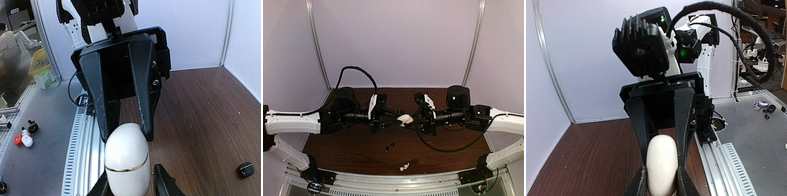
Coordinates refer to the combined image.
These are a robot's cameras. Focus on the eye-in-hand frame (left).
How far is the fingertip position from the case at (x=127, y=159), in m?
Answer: 0.034
